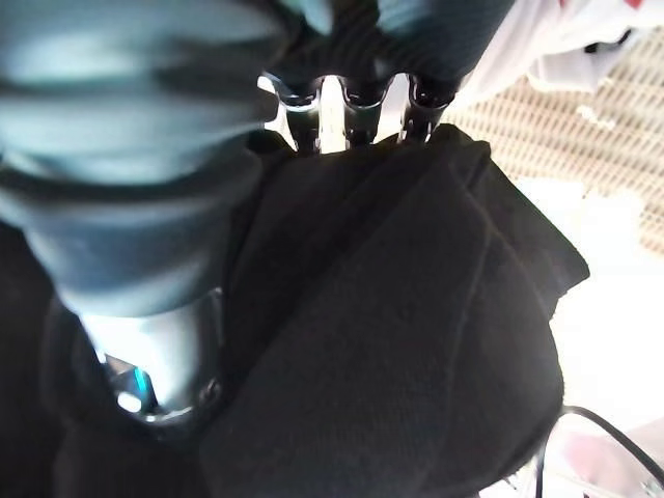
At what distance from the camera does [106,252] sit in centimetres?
5.6

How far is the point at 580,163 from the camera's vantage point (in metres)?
0.30

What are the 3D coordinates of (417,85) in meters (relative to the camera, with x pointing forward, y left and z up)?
(0.099, -0.030, 0.054)

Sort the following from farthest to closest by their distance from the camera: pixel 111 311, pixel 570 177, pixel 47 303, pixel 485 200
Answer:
pixel 570 177, pixel 485 200, pixel 47 303, pixel 111 311

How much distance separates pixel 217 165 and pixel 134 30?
2.1 centimetres

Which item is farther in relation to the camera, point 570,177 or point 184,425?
point 570,177

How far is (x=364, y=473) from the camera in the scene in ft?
0.24

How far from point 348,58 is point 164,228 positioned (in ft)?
0.19

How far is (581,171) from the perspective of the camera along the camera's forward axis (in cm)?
30.5

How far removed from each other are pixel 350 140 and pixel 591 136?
278mm

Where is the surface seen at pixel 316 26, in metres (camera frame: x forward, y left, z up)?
(0.065, 0.000, 0.047)

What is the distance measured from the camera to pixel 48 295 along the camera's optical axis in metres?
0.09

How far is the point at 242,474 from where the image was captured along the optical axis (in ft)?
0.24

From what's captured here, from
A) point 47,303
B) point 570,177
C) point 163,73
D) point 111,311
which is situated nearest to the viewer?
point 163,73

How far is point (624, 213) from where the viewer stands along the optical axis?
30.3 cm

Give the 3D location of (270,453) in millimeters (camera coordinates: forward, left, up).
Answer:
(76, 11, -44)

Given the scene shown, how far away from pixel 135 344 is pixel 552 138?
1.220 ft

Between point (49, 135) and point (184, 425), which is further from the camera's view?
point (184, 425)

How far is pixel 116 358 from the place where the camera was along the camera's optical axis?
7.2cm

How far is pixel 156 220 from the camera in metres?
0.06

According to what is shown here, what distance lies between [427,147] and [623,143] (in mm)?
279

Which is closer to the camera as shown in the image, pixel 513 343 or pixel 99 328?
pixel 99 328

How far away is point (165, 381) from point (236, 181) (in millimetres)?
50
